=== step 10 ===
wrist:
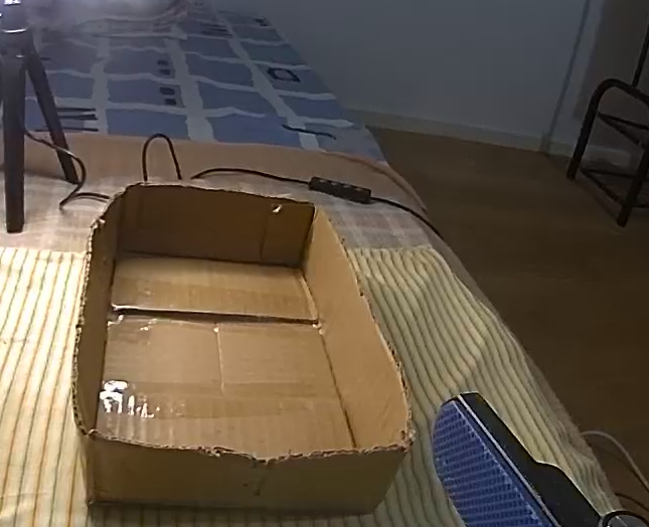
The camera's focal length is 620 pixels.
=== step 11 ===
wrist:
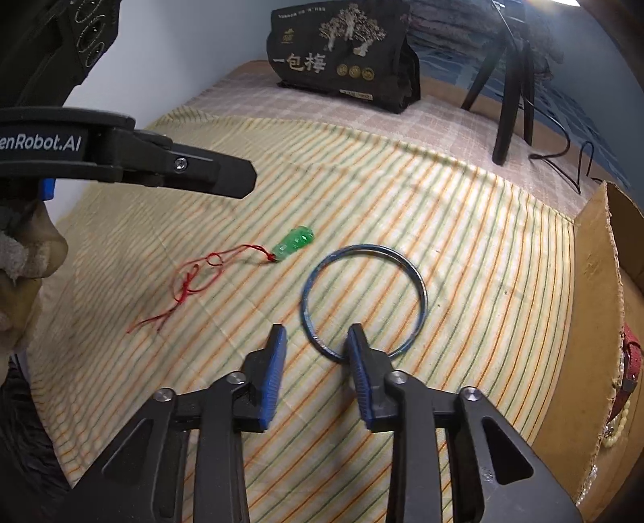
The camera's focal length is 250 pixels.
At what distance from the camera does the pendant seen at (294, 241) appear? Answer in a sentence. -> The pendant seen at (294, 241) sits 0.161 m from the camera.
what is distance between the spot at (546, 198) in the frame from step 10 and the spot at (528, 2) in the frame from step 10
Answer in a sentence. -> The Euclidean distance from the spot at (546, 198) in the frame from step 10 to the spot at (528, 2) in the frame from step 10 measures 0.676 m.
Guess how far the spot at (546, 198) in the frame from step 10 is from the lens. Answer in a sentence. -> The depth of the spot at (546, 198) in the frame from step 10 is 1.842 m.
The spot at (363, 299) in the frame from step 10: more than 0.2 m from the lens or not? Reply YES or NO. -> YES
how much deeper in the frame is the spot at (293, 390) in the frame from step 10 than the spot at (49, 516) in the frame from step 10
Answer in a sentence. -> The front-to-back separation from the spot at (49, 516) in the frame from step 10 back to the spot at (293, 390) in the frame from step 10 is 0.124 m.
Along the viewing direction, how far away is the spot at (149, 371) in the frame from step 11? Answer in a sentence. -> The camera is separated from the spot at (149, 371) in the frame from step 11 by 0.129 m.
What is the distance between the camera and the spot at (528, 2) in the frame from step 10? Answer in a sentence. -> The spot at (528, 2) in the frame from step 10 is at a depth of 1.919 m.
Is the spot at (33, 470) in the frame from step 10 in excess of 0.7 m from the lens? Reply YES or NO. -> NO
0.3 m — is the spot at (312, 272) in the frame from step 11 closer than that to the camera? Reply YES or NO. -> YES
